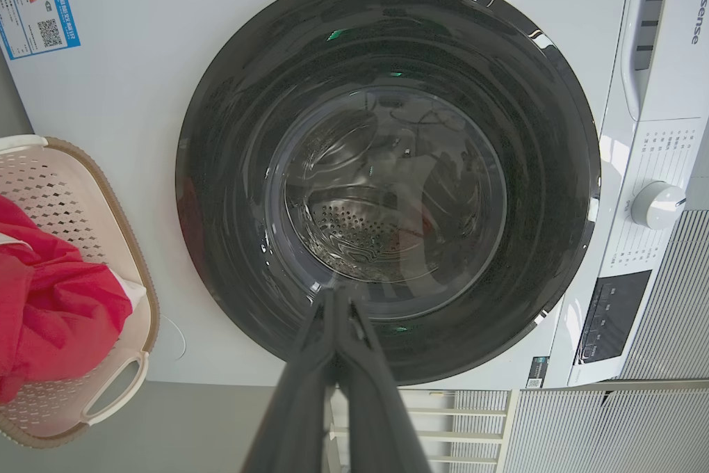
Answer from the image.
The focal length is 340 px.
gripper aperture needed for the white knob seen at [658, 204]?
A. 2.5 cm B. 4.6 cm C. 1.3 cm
B
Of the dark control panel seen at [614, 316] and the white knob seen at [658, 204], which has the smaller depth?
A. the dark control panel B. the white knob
B
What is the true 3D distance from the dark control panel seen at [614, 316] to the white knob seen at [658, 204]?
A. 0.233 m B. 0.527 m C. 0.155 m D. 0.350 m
C
